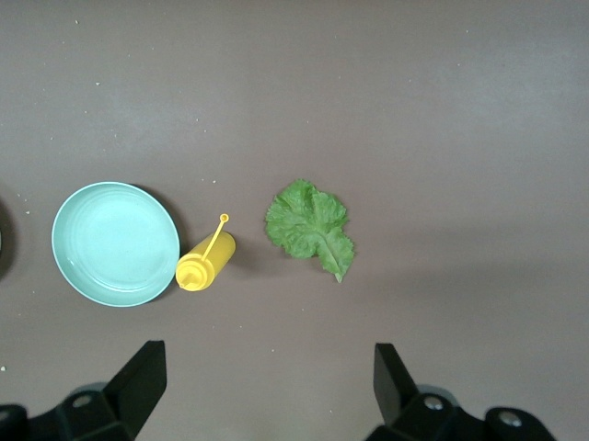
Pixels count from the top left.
**Question:** To slide the yellow squeeze bottle at pixel (x=199, y=266) horizontally in the image until it touches the lettuce leaf at pixel (x=306, y=218), which way does the yellow squeeze bottle at pixel (x=199, y=266) move, left or right?
**Answer:** Right

**Question:** If I poke the left side of the yellow squeeze bottle at pixel (x=199, y=266), as seen in the image, does it move closer to the lettuce leaf at pixel (x=306, y=218)?
**Answer:** Yes

